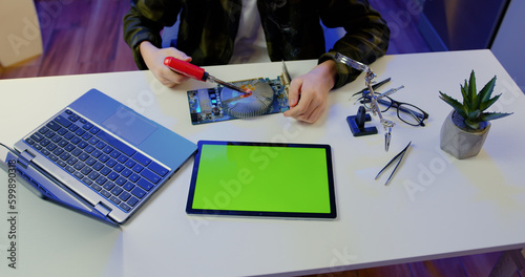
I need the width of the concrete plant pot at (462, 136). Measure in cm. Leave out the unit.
7.5
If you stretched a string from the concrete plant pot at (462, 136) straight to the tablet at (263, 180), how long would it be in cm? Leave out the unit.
34.9
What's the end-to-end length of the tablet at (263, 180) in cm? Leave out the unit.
24.3
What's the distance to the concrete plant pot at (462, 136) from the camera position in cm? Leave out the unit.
104.6
